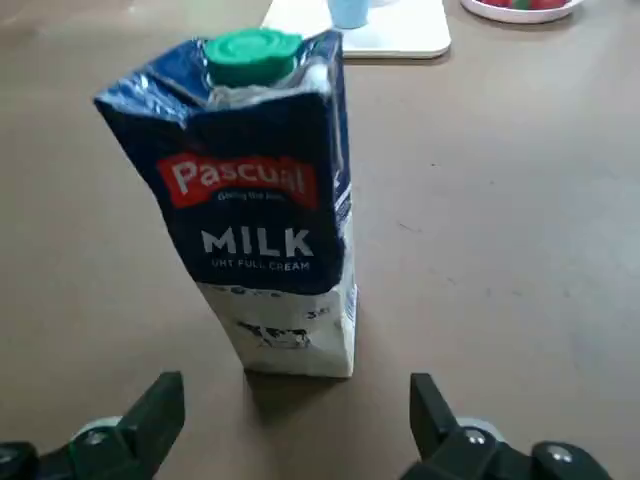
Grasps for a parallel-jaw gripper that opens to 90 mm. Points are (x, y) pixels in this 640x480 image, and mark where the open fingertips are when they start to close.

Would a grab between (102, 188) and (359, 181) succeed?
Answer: Yes

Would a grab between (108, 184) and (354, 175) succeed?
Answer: Yes

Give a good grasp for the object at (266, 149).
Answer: [[119, 170], [357, 114]]

